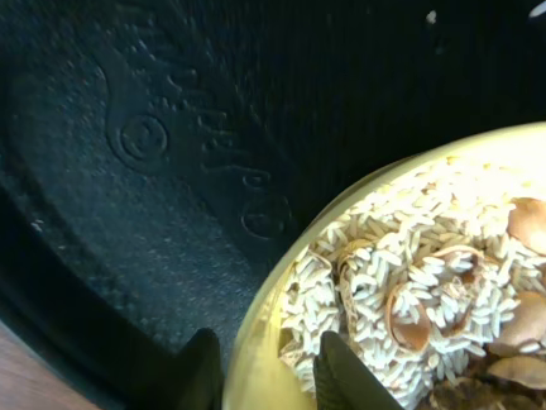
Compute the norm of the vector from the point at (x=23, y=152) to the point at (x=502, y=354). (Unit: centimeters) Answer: around 14.5cm
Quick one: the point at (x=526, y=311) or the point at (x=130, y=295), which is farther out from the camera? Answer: the point at (x=130, y=295)
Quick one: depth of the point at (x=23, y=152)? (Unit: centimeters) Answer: around 12.0cm
